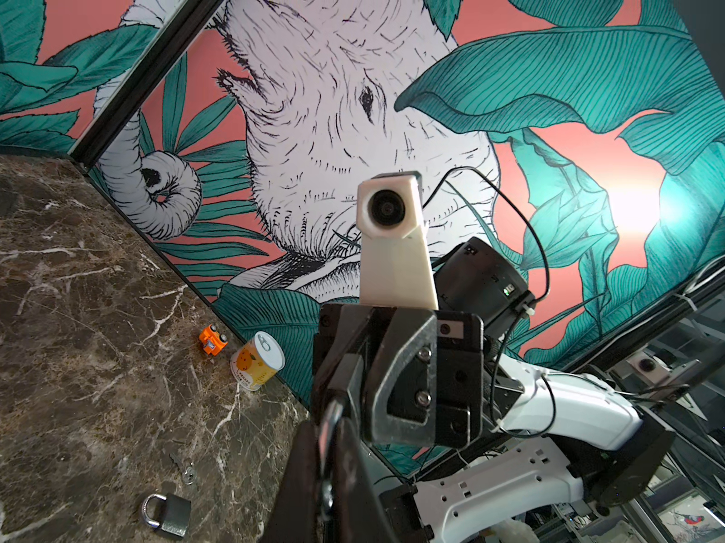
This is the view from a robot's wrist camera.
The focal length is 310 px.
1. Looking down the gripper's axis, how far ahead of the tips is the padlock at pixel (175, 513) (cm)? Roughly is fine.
roughly 11 centimeters
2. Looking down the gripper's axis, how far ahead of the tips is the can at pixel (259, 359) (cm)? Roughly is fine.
roughly 33 centimeters
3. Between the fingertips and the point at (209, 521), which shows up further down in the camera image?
the point at (209, 521)
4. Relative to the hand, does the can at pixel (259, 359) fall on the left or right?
left
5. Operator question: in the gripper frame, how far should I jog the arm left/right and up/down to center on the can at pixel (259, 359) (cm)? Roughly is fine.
left by 11 centimeters, down by 28 centimeters
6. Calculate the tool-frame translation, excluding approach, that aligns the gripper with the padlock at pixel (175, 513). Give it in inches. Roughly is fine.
left by 6 inches, down by 11 inches
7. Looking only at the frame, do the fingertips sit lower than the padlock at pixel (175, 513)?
no
